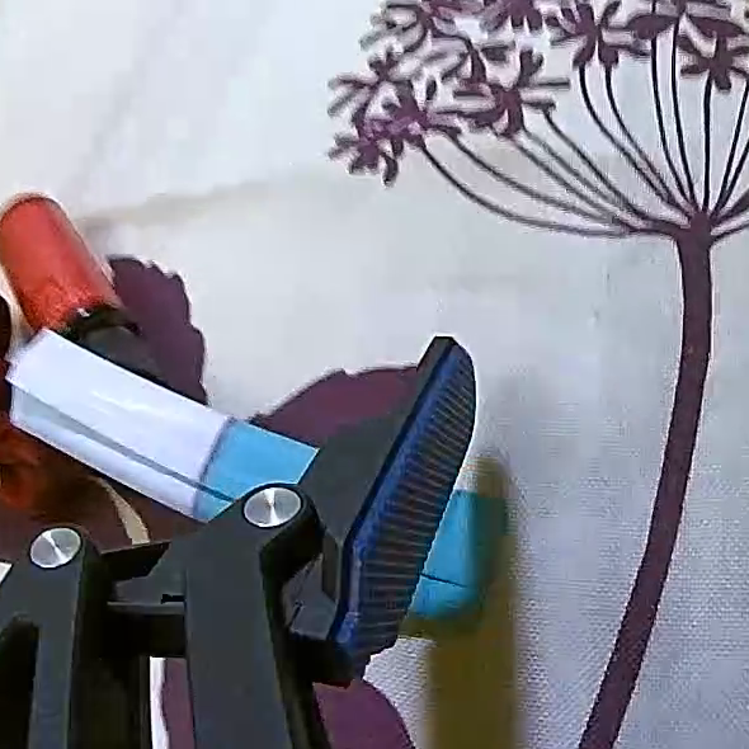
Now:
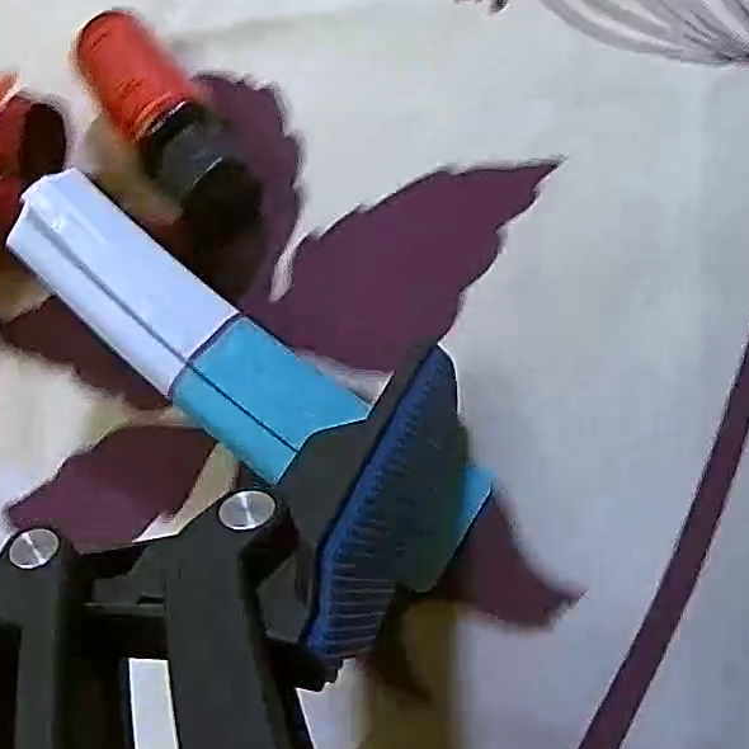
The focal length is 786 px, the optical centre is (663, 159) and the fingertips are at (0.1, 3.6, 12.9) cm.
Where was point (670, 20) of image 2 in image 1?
[570, 185]
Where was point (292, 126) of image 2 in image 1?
[196, 320]
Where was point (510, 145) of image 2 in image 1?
[400, 345]
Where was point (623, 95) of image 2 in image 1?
[519, 280]
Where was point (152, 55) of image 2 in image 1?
[64, 246]
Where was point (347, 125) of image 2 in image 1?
[246, 318]
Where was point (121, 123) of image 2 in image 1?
[35, 322]
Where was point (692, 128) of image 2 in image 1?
[589, 320]
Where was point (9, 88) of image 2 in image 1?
out of view
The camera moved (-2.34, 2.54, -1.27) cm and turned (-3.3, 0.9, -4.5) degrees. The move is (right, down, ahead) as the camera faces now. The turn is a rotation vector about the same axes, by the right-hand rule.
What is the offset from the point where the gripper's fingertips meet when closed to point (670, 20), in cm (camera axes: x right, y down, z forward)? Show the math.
Same point in image 1: (570, 185)
Lens distortion: small
With the camera's turn undone = (570, 185) rotated by (3.3, -0.9, 4.5) degrees = (557, 132)
Shift in x = 557 - 670 = -113 px
Pixels from centre = 557 - 663 = -106 px
Depth = (focal length * move right - pixels from centre * move ahead) / shift = (786 * (-2.34) - (-106) * (-1.27)) / (-113) = (-1839.24 - 134.62) / (-113) = -1973.86 / (-113) = 17.5 cm
Right of the camera = (x - centre x) * depth / focal length = (670 - 663) * 17.5 / 786 = 0.2 cm
Down from the camera = (y - centre y) * depth / focal length = (20 - 159) * 17.5 / 786 = -3.1 cm
From the fingertips = (right, down, depth) - fingertips = (0.2, -3.1, 17.5) - (0.1, 3.6, 12.9) = (0.1, -6.7, 4.6) cm
Between the fingers? no
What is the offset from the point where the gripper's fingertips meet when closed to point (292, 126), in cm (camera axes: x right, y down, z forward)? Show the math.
Same point in image 1: (196, 320)
Lens distortion: too large to triangulate
Depth: about 15.9 cm
Right of the camera: about -8.1 cm
Down from the camera: about -0.7 cm
From the fingertips = (right, down, depth) - fingertips = (-8.1, -0.7, 15.9) - (0.1, 3.6, 12.9) = (-8.2, -4.3, 3.0) cm
Between the fingers? no
